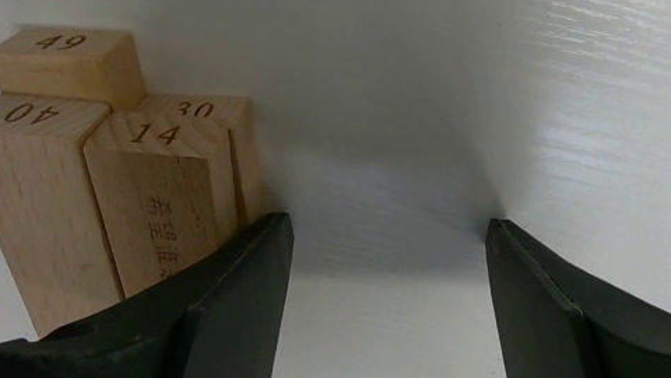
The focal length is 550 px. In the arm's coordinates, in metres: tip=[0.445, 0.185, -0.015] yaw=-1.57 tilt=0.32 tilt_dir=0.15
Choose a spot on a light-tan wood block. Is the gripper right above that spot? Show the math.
Light-tan wood block: pixel (81, 63)
Where the gripper would land: (384, 226)
Error right in the picture ≈ -0.061 m
Error up in the picture ≈ 0.052 m
Picture right, in the arm's axes = (cos(yaw), sin(yaw)) = (cos(-1.57), sin(-1.57)) = (0.001, -1.000)
Picture up, in the arm's axes = (-sin(yaw), cos(yaw)) = (1.000, 0.001)
Move = error right × picture right + error up × picture up = -0.061 × (0.001, -1.000) + 0.052 × (1.000, 0.001) = (0.052, 0.061) m
New position = tip + move = (0.445, 0.185) + (0.052, 0.061) = (0.497, 0.246) m
Distance to move = √(0.052² + 0.061²) = 0.080 m
Lined up (within 0.02 m)? 0.080 ≥ 0.02, so no
